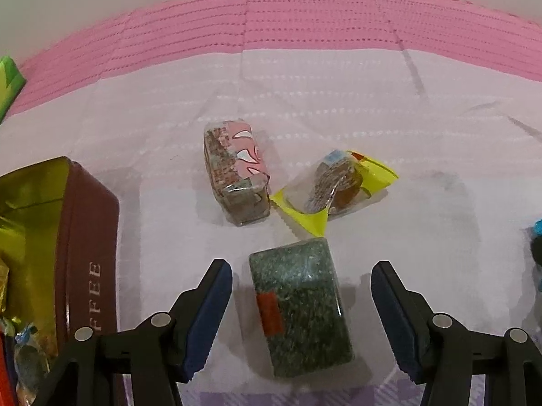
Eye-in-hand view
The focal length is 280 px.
**Is the 0.55 inches opening of the gripper wide enough for the yellow packet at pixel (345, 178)?**
no

**Relative to the photo, should the yellow packet be pushed down or up so it arrives at the dark green speckled snack block at pixel (310, 338)?**
down

